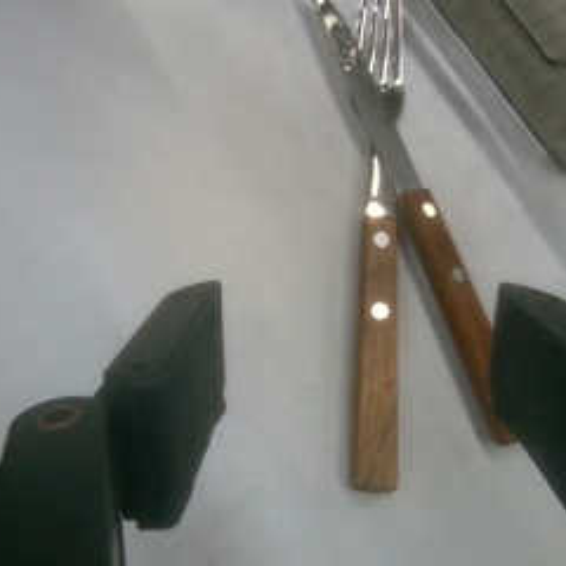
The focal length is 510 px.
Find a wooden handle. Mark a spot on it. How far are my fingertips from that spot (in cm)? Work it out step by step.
Where the fingertips would meet: pixel (351, 313), depth: about 11.2 cm
Wooden handle: pixel (465, 317), depth: about 18.5 cm
Ahead = object depth - fingertip depth = 18.5 - 11.2 = 7.3 cm
Right of the fingertips: about 4.7 cm
Down from the fingertips: about 0.6 cm
Total distance = sqrt(ahead^2 + right^2 + down^2) = sqrt(7.3^2 + 4.7^2 + 0.6^2) = 8.7 cm
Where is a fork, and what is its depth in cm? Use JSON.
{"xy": [376, 430], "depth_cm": 17.3}
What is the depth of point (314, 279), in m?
0.196
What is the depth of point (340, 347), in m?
0.190
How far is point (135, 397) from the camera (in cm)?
6.9
